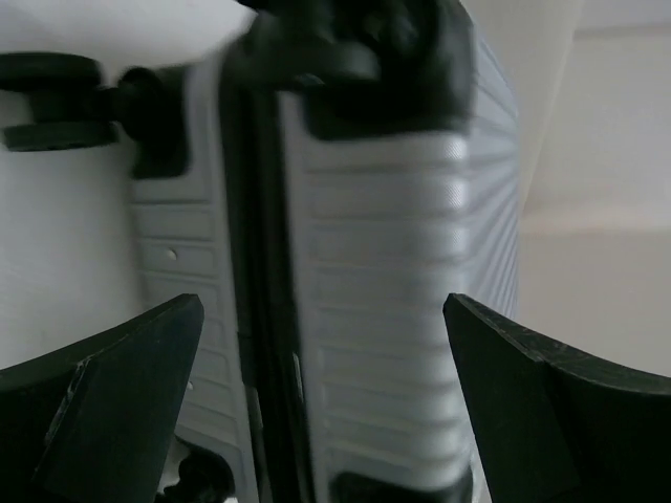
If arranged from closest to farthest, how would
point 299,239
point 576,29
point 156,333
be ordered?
1. point 156,333
2. point 299,239
3. point 576,29

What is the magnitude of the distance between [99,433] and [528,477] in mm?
93

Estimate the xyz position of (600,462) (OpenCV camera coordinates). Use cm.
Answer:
(4.2, 3.3, 6.5)

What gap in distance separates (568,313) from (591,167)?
31.8 cm

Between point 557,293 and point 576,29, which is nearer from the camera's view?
point 576,29

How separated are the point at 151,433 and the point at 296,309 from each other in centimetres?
12.1

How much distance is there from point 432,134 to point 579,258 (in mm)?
889

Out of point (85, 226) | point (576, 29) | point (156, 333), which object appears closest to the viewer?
point (156, 333)

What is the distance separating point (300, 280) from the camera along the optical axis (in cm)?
22.2

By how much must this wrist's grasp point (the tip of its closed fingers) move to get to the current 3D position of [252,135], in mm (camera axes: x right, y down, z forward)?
(-39, -79, 62)

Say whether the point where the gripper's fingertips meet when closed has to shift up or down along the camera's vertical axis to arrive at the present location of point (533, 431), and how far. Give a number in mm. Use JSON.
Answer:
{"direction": "down", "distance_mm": 20}

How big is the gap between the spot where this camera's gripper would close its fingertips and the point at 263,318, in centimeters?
9.4

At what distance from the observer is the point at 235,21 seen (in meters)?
0.394

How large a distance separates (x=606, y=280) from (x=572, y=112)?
0.395 meters

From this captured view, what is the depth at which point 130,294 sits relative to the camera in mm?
291

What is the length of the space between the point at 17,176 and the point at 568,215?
1.018 m

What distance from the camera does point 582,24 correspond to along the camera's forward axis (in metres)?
0.540

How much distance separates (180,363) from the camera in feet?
0.432

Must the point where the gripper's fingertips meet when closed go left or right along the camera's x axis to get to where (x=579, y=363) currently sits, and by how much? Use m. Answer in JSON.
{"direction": "right", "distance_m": 0.054}

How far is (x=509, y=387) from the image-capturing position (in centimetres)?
9.7

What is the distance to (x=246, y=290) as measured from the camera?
235 millimetres

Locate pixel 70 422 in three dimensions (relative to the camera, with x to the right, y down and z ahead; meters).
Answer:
(-0.052, 0.032, 0.078)

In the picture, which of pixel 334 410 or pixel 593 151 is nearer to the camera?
pixel 334 410

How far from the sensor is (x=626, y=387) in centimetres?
6.4

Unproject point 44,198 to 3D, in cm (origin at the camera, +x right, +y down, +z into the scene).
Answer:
(-17.6, -3.5, 24.3)

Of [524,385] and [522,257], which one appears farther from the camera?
[522,257]

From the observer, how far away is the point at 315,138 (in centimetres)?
20.1
